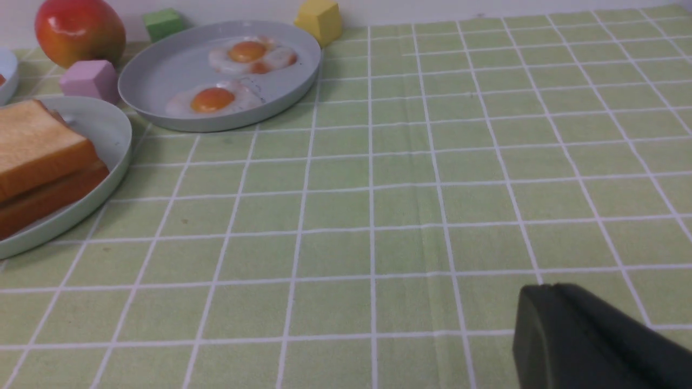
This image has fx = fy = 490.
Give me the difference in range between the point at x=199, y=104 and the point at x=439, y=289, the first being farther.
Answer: Seen from the camera, the point at x=199, y=104 lies further off than the point at x=439, y=289 by about 15.1 cm.
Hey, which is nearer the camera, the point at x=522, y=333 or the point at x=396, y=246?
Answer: Out of the point at x=522, y=333 and the point at x=396, y=246, closest to the camera is the point at x=522, y=333.
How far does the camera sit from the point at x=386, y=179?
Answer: The point at x=386, y=179 is at a depth of 35.5 cm.
